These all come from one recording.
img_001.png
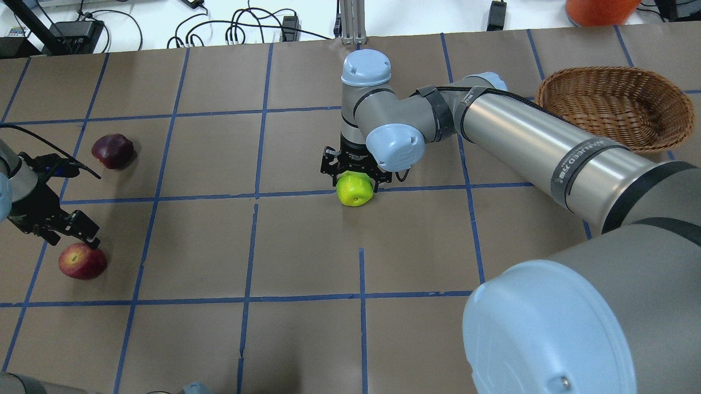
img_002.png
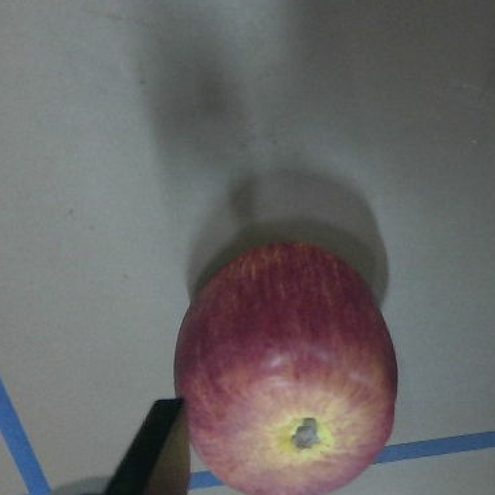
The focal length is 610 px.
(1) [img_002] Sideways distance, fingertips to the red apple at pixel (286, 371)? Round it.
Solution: 2cm left.
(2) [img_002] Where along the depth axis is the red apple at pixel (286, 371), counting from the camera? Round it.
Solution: ~18cm.
